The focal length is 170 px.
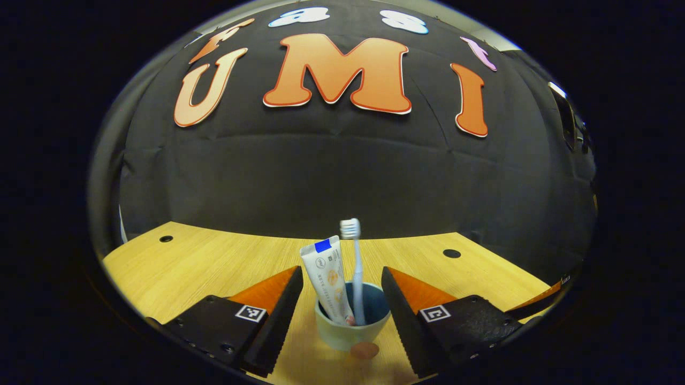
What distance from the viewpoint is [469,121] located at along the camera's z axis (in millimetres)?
339

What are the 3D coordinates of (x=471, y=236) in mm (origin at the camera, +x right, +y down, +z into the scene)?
(475, 168, 477)

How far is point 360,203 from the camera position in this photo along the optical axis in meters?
0.419

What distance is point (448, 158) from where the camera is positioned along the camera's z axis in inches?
15.39

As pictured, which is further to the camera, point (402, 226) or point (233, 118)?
point (402, 226)

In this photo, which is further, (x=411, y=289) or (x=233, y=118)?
(x=233, y=118)

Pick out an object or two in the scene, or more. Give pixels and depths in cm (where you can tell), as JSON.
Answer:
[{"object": "white toothpaste tube", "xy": [327, 278]}, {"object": "wooden desktop", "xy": [214, 267], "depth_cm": 26.1}, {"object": "white toothbrush", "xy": [355, 272]}, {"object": "pale green cup", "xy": [350, 329]}, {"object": "small brown coaster", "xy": [364, 351]}]

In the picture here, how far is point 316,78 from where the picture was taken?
304 mm

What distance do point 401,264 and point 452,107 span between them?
487 mm

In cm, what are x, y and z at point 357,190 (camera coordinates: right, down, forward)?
(3.8, -1.5, 40.8)

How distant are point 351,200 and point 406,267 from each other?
0.726 feet

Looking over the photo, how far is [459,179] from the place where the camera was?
1.316ft

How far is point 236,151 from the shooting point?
1.163 feet

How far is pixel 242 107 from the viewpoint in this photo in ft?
1.046

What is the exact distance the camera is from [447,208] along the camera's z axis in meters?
0.434

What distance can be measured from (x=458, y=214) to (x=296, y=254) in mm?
486

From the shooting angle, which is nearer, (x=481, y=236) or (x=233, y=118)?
(x=233, y=118)

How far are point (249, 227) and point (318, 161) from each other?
283 millimetres
